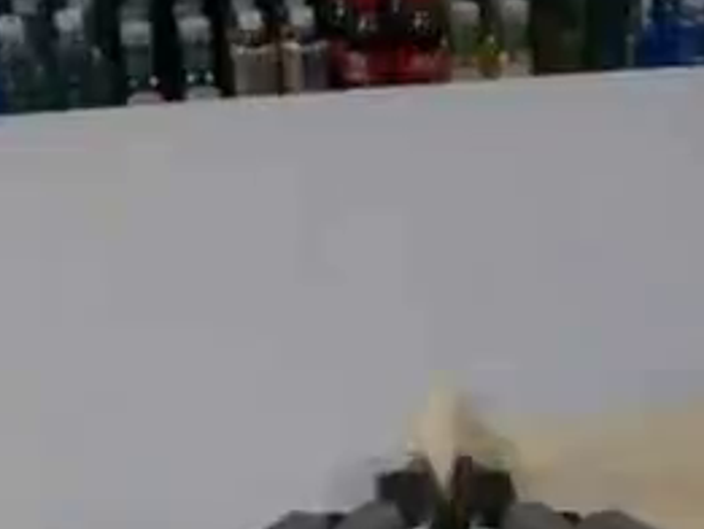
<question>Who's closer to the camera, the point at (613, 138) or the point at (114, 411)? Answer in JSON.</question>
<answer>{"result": "point at (114, 411)"}</answer>
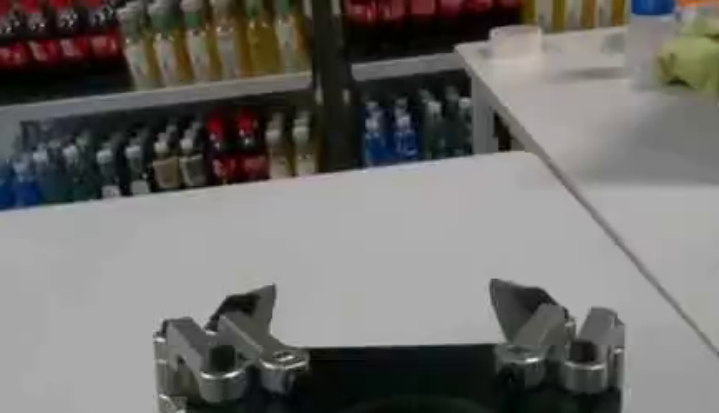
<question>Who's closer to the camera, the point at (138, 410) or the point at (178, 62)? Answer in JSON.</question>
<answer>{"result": "point at (138, 410)"}</answer>
